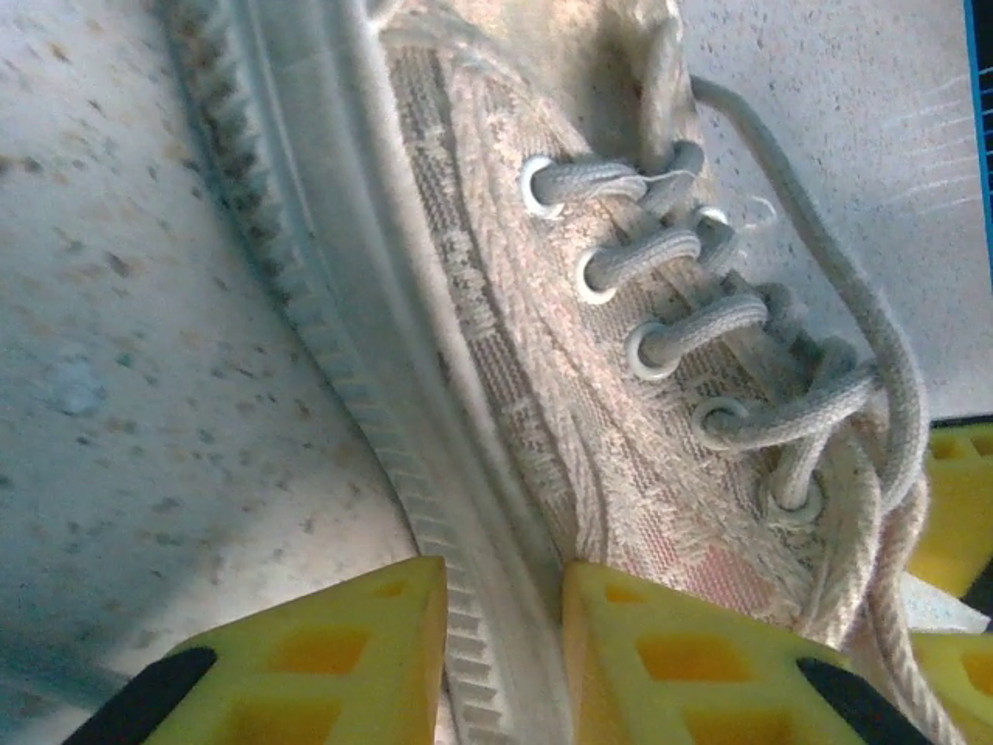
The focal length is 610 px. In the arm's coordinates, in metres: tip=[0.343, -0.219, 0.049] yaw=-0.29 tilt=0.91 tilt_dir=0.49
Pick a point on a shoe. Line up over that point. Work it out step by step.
Shoe: pixel (470, 194)
Going straight down, the gripper lands at: (495, 591)
Offset right in the picture ≈ -0.017 m
Offset up in the picture ≈ 0.056 m
Picture right, in the arm's axes = (cos(yaw), sin(yaw)) = (cos(-0.29), sin(-0.29)) = (0.958, -0.286)
Picture up, in the arm's axes = (-sin(yaw), cos(yaw)) = (0.286, 0.958)
Move = offset right · picture right + offset up · picture up = -0.017 · (0.958, -0.286) + 0.056 · (0.286, 0.958) = (0.000, 0.059) m
Goal = tip + move = (0.343, -0.219) + (0.000, 0.059) = (0.343, -0.160) m
Distance to move = √(0.000² + 0.059²) = 0.059 m
Lined up already (within 0.02 m)? 0.059 ≥ 0.02, so no
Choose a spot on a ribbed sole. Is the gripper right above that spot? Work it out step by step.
Ribbed sole: pixel (508, 699)
Going straight down, the gripper lands at: (495, 591)
Offset right in the picture ≈ 0.011 m
Offset up in the picture ≈ -0.022 m
Picture right, in the arm's axes = (cos(yaw), sin(yaw)) = (cos(-0.29), sin(-0.29)) = (0.958, -0.286)
Picture up, in the arm's axes = (-sin(yaw), cos(yaw)) = (0.286, 0.958)
Move = offset right · picture right + offset up · picture up = 0.011 · (0.958, -0.286) + (-0.022) · (0.286, 0.958) = (0.004, -0.024) m
Goal = tip + move = (0.343, -0.219) + (0.004, -0.024) = (0.347, -0.243) m
Distance to move = √(0.004² + (-0.024)²) = 0.024 m
Lined up (within 0.02 m)? 0.024 ≥ 0.02, so no
